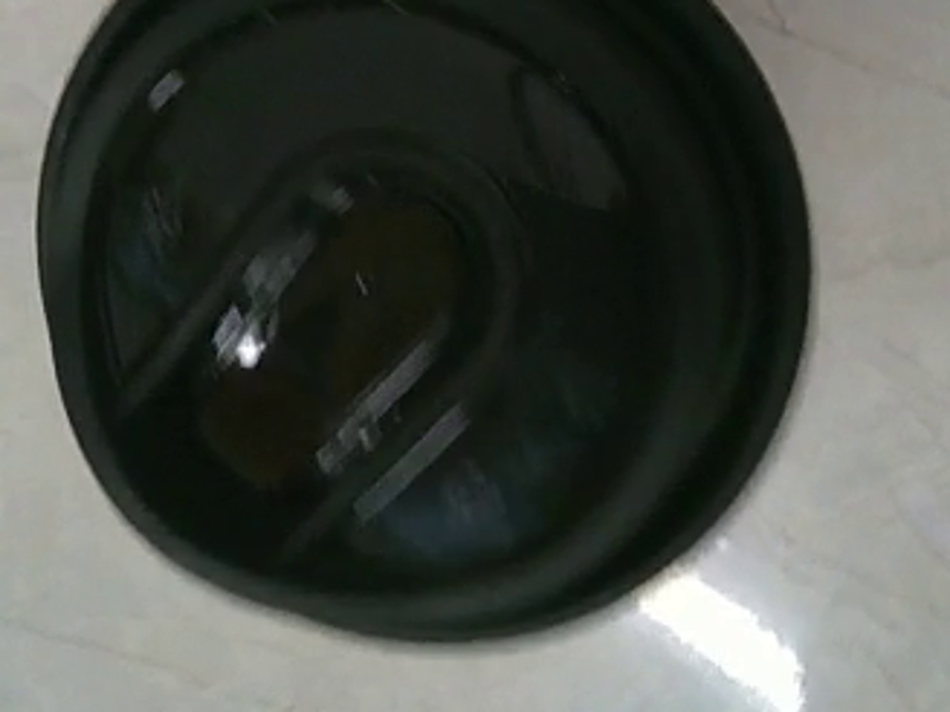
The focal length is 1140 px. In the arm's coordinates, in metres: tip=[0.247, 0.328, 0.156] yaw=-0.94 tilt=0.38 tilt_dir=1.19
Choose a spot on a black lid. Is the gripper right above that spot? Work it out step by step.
Black lid: at (424, 215)
Where the gripper would land: (519, 535)
Offset right in the image ≈ -0.009 m
Offset up in the image ≈ 0.031 m
Image right, in the arm's axes = (cos(yaw), sin(yaw)) = (cos(-0.94), sin(-0.94)) = (0.590, -0.808)
Image up, in the arm's axes = (-sin(yaw), cos(yaw)) = (0.808, 0.590)
Move = offset right * image right + offset up * image up = -0.009 * (0.590, -0.808) + 0.031 * (0.808, 0.590) = (0.020, 0.026) m
Target = tip + move = (0.247, 0.328) + (0.020, 0.026) = (0.267, 0.354) m
Distance to move = sqrt(0.020^2 + 0.026^2) = 0.033 m
Lined up (within 0.02 m)? 0.033 >= 0.02, so no
